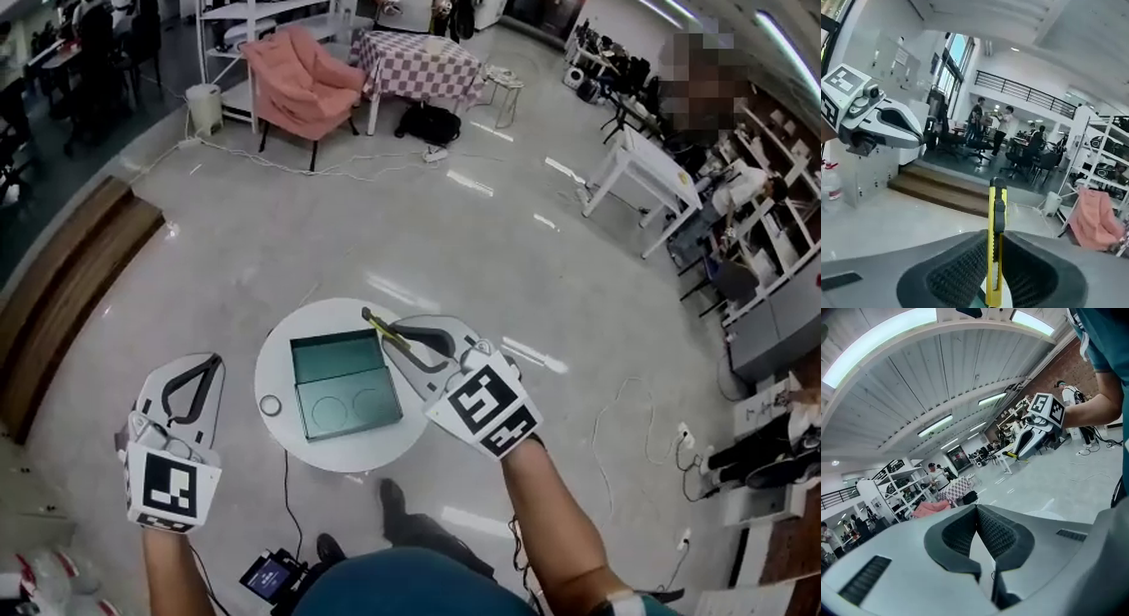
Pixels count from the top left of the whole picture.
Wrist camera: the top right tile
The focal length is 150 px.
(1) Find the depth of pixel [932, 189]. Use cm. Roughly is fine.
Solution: The estimated depth of pixel [932, 189] from the camera is 338 cm.
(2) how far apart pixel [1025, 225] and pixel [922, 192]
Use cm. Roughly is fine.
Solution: A string stretched from pixel [1025, 225] to pixel [922, 192] would measure 246 cm.
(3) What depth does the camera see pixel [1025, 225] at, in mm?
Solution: The depth of pixel [1025, 225] is 3040 mm.
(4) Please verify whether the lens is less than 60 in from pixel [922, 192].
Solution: No
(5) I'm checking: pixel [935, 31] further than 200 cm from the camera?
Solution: Yes
